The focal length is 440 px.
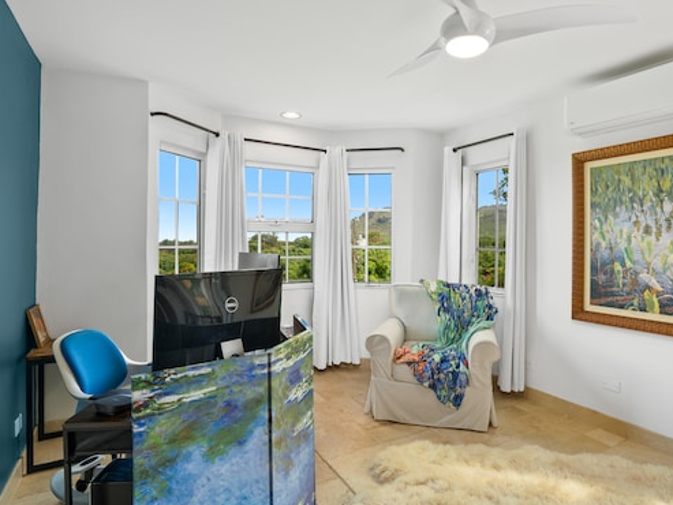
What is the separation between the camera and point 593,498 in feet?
7.01

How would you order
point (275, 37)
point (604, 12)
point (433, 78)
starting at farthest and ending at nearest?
point (433, 78), point (275, 37), point (604, 12)

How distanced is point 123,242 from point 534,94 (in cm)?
332

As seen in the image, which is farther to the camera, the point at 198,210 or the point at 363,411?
the point at 198,210

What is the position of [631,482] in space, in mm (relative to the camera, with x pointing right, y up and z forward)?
(1642, -1280, 2300)

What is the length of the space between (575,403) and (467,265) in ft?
5.17

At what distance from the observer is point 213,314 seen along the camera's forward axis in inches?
64.5

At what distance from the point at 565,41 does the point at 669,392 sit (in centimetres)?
230

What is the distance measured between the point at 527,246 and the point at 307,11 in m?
2.54

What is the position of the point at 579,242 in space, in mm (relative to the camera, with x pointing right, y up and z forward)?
(1838, 78, 3174)

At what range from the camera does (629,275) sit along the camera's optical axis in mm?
2861

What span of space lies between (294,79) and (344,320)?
94.2 inches

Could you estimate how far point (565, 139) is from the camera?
3.32 m

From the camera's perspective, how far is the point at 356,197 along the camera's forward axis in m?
4.81

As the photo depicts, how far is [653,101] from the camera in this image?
256 cm

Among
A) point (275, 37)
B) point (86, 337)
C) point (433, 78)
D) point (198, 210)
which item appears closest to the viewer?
point (86, 337)

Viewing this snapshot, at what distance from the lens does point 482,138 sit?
4.12 metres

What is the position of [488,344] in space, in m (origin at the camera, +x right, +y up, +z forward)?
(1.06, -0.64, 2.99)

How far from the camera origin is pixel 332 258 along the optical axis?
4.55 metres

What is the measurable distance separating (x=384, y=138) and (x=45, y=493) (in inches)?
152

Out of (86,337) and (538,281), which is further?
(538,281)

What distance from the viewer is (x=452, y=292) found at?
3602mm

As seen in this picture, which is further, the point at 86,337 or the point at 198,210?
the point at 198,210
